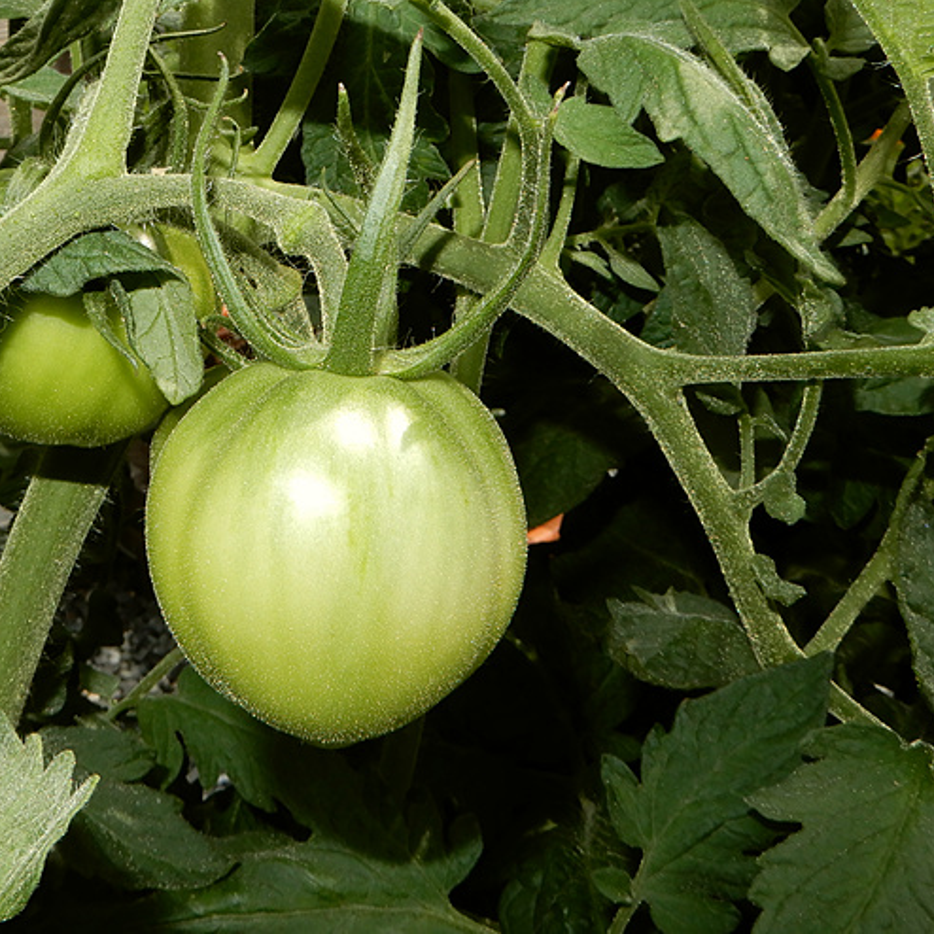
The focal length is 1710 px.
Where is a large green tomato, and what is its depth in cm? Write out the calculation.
Pixel: (337, 545)
Edges: (148, 503), (518, 587)
Size in the image = √((518 - 148)² + (587 - 503)²) = 379 px
Actual size ≈ 5.4 cm
Distance from the camera = focal length × actual size / size in the image = 1710 × 5.4 / 379 = 24.4 cm
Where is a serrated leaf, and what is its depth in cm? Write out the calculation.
Pixel: (322, 889)
Edges: (95, 927), (469, 866)
Size in the image = √((469 - 95)² + (927 - 866)²) = 379 px
Actual size ≈ 8.4 cm
Distance from the camera = focal length × actual size / size in the image = 1710 × 8.4 / 379 = 37.9 cm
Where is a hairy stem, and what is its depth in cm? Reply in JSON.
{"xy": [34, 573], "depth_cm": 32.7}
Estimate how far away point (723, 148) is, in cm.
26.5
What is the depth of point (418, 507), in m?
0.241
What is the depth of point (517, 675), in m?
0.440
